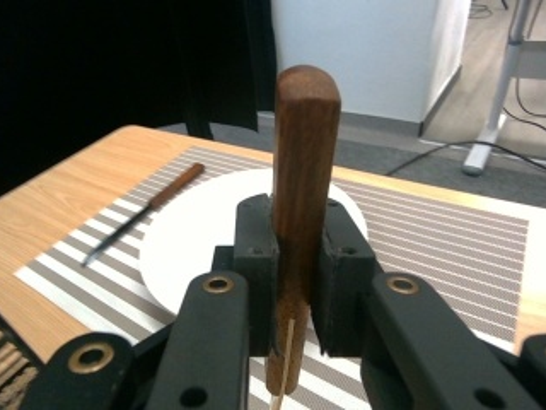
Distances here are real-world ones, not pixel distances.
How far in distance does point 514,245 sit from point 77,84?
141.5 centimetres

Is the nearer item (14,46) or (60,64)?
(14,46)

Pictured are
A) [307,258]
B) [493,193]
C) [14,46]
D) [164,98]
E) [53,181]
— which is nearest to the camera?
[307,258]

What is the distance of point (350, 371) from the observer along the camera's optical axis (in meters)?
0.267

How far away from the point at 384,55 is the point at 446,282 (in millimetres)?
1581

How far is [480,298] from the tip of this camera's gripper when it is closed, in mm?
260

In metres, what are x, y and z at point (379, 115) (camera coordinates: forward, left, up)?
(1.846, -0.520, 0.440)

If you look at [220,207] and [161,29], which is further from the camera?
[161,29]

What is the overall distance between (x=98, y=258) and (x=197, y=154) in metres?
0.224

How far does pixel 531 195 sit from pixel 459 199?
3.953 ft

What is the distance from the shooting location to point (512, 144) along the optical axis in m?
1.641

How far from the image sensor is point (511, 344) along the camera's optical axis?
0.890ft

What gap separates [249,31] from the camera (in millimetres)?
1393

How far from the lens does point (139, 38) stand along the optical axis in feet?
4.694

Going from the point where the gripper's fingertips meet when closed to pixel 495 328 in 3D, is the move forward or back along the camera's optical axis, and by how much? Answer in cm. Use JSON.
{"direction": "forward", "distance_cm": 16.9}

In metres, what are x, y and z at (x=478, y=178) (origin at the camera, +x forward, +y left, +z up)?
(1.485, -0.802, 0.104)

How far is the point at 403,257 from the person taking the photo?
34.7 centimetres

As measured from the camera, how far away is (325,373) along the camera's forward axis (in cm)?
26.8

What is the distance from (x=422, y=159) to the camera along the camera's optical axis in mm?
1633

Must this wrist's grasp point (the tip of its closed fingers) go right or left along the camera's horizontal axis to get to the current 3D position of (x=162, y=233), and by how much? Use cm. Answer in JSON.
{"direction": "left", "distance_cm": 11.4}

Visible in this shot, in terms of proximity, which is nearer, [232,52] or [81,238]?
[81,238]

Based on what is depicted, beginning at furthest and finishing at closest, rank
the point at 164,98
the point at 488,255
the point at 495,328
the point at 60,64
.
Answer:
1. the point at 164,98
2. the point at 60,64
3. the point at 488,255
4. the point at 495,328

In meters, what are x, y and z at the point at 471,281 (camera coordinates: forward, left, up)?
(0.318, -0.166, -0.064)

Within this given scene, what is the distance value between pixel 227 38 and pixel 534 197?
1273 millimetres

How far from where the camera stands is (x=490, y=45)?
8.728 ft

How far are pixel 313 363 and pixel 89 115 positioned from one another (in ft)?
4.557

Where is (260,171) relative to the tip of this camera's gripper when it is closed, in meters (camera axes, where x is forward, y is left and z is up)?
(0.322, 0.019, 0.045)
